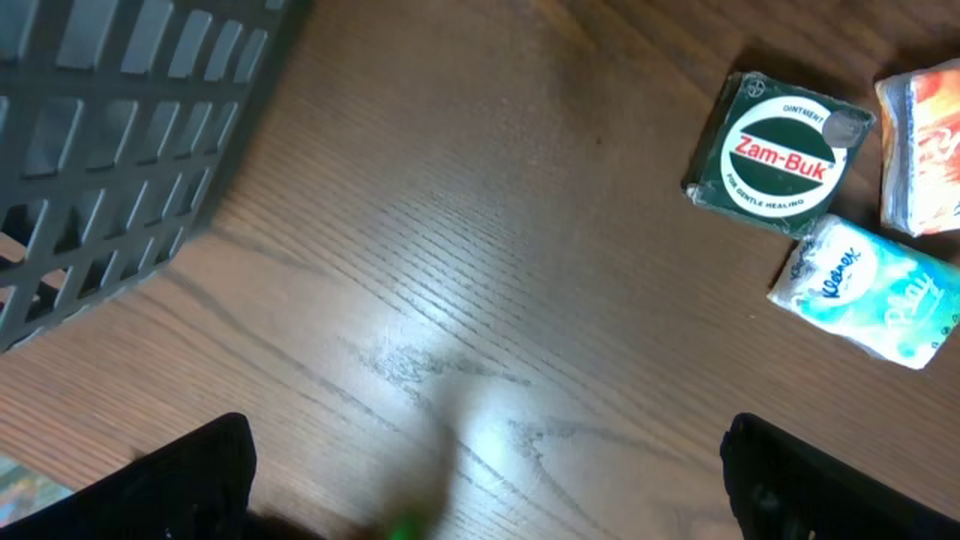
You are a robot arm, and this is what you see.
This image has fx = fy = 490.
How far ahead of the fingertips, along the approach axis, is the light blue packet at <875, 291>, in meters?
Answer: ~0.133 m
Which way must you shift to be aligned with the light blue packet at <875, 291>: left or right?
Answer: right
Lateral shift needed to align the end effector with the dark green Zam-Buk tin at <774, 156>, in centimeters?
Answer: right: 13.8 cm
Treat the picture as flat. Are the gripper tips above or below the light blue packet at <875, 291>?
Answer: below
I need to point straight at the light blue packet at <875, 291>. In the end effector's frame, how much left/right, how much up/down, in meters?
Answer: right: 0.189 m, down: 0.039 m
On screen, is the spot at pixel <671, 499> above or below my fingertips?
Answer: below
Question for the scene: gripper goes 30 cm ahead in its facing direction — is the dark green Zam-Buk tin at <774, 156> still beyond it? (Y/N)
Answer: N
